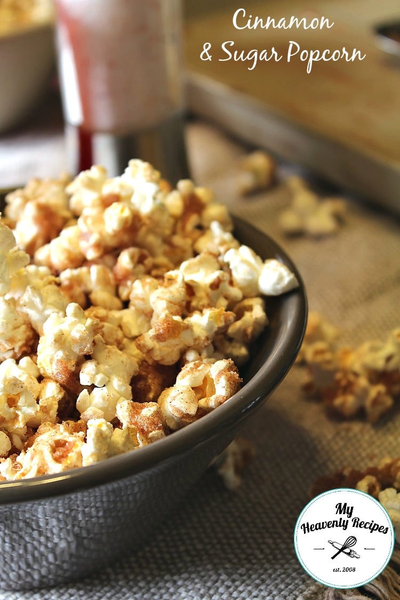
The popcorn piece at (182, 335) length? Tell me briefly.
Approximately 38 mm.

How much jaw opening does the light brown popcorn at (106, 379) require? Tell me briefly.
It measures about 26 mm.

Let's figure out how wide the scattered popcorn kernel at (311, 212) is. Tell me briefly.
I'd say 33 mm.

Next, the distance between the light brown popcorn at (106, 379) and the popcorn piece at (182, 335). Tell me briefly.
Looks like 35 mm.

